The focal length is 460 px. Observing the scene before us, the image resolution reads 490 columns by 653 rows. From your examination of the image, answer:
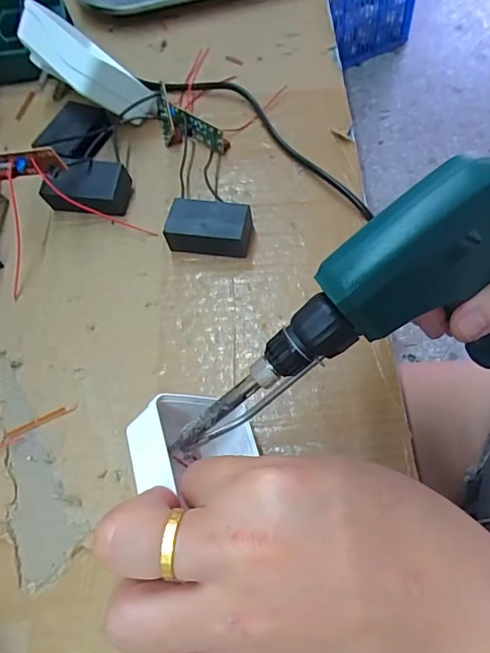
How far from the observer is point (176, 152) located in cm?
35.1

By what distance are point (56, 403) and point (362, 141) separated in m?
1.505

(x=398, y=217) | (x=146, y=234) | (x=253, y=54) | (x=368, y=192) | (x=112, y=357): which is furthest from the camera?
(x=368, y=192)

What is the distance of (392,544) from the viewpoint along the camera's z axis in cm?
12.8

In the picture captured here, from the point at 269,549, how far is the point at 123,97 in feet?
1.048

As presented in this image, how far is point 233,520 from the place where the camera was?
0.131 metres

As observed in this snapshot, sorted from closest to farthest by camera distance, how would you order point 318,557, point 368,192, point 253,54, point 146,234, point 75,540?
point 318,557
point 75,540
point 146,234
point 253,54
point 368,192

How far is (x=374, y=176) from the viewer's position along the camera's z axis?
56.84 inches

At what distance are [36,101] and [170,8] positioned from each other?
13.6 centimetres

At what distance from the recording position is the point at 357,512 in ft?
0.431

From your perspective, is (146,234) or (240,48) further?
(240,48)

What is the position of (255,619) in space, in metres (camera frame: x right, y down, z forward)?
(0.003, 0.083, 0.123)

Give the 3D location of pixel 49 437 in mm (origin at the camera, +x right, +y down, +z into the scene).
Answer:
(-99, 59, 253)

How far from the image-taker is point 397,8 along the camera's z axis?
5.706 ft

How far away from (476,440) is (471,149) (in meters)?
1.398

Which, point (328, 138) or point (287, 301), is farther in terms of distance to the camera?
point (328, 138)

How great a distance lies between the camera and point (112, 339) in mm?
279

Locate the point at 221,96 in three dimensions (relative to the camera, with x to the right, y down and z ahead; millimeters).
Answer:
(-14, -173, 375)

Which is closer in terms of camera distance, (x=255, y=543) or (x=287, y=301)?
(x=255, y=543)

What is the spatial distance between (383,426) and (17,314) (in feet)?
0.728

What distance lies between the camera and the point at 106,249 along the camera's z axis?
12.36 inches

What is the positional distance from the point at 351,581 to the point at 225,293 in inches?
7.42

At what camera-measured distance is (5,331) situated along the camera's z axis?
11.45 inches
